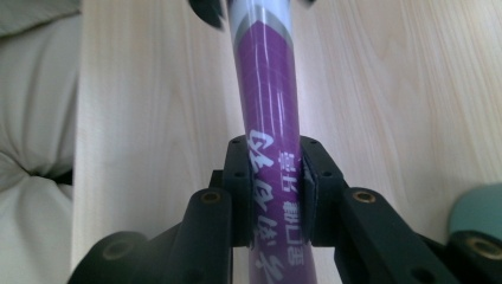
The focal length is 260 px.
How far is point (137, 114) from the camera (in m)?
0.187
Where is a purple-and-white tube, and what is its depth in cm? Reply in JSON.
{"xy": [281, 260], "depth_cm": 8.2}
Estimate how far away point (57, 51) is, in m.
0.267
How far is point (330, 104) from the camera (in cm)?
19.6
